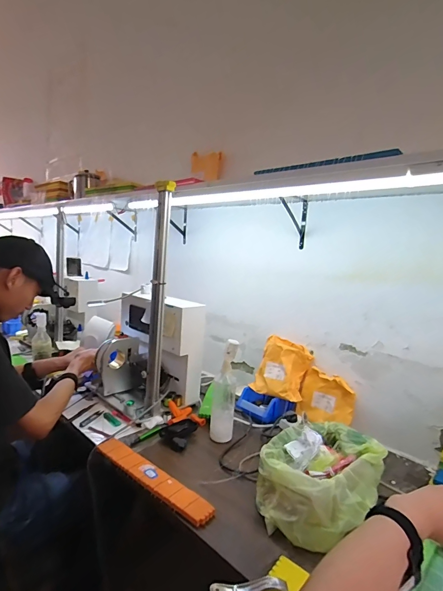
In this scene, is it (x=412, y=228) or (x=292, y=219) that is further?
(x=292, y=219)

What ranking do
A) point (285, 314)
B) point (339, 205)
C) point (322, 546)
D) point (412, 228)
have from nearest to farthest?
point (322, 546) < point (412, 228) < point (339, 205) < point (285, 314)

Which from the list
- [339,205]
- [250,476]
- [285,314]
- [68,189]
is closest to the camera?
[250,476]

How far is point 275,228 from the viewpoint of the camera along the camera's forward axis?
45.59 inches

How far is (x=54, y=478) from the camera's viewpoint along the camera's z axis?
848 millimetres

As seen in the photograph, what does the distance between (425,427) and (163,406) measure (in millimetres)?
716

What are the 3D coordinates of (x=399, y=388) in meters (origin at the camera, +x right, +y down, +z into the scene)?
(0.475, 0.247, 0.889)

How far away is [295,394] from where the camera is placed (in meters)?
1.020

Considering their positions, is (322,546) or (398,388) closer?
(322,546)

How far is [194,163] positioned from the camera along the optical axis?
1.358 metres

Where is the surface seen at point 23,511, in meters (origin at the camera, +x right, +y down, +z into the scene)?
(-0.466, 0.507, 0.785)

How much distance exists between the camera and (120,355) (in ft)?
3.562

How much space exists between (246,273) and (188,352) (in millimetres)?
393

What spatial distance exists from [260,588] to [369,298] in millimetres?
702

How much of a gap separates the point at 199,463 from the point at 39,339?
0.912 metres

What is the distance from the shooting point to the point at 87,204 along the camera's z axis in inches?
58.62

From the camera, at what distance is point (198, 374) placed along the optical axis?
1.082 meters

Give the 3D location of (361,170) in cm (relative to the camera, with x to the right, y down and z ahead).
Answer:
(28.6, -25.6, 68.5)

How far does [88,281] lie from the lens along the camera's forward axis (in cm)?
157.1

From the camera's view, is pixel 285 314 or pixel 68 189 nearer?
pixel 285 314

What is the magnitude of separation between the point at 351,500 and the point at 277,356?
1.540ft

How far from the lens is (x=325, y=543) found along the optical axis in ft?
1.889

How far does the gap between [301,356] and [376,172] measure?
58.5 centimetres
